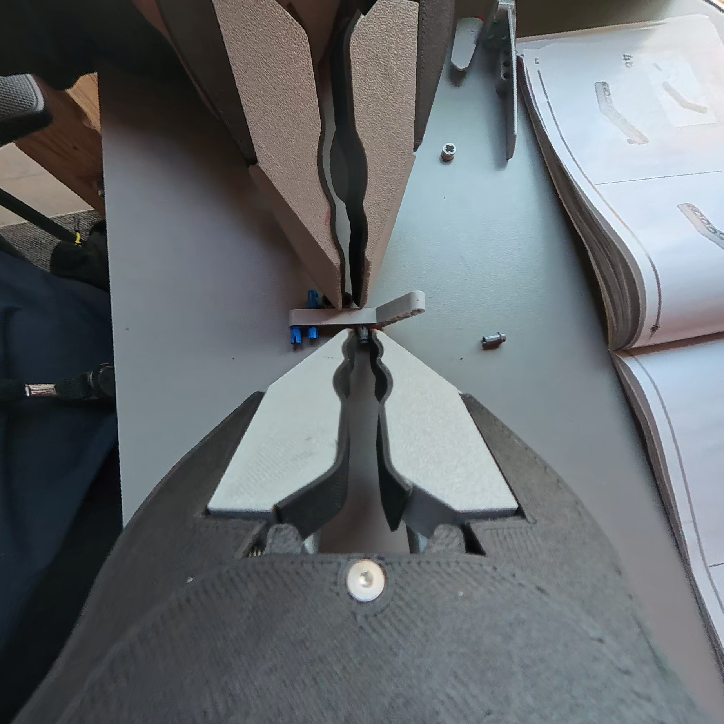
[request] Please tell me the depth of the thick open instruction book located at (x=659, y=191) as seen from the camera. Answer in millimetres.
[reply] Depth: 152 mm.
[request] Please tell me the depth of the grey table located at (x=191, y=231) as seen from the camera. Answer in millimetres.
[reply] Depth: 167 mm.
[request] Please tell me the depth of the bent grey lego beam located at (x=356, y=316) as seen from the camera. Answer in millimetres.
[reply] Depth: 151 mm.
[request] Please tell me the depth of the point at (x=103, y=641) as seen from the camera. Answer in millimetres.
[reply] Depth: 46 mm.
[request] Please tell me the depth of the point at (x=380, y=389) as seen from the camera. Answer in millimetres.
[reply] Depth: 115 mm.
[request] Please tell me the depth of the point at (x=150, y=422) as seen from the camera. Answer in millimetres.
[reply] Depth: 147 mm.
